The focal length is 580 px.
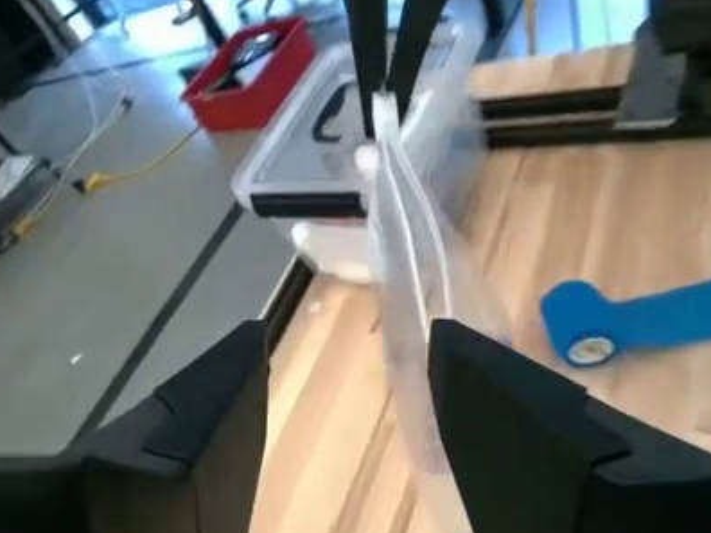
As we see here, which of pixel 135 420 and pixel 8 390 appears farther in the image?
pixel 8 390

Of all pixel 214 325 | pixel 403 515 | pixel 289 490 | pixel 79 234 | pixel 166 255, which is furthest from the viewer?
pixel 79 234

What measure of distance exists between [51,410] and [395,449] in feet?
5.860

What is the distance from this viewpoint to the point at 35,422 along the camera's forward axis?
1861mm

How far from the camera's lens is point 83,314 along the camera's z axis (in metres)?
2.217

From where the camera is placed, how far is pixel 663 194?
0.576 meters

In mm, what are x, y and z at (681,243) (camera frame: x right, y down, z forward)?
(279, -21, 535)

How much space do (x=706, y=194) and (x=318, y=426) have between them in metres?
0.409

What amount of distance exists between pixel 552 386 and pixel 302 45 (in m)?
3.192

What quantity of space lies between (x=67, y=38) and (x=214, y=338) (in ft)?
13.763

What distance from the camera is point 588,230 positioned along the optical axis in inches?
22.82

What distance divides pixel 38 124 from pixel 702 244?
14.927 ft

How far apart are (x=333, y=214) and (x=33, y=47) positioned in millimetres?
5321

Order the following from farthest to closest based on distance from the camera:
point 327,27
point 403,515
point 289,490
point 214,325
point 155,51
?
point 155,51 → point 327,27 → point 214,325 → point 289,490 → point 403,515

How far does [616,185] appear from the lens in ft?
1.982

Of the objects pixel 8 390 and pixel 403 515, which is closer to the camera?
pixel 403 515

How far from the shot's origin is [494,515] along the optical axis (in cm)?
8.3

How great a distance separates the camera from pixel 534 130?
69.0cm

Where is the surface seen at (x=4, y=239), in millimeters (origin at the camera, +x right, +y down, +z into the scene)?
(-1909, -145, 2940)

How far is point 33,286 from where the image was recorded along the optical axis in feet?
8.289

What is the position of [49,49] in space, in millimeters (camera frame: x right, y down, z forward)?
(-2679, -1905, 4743)

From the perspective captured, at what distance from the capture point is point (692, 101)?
0.595 m

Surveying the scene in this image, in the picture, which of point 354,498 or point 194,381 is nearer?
point 194,381
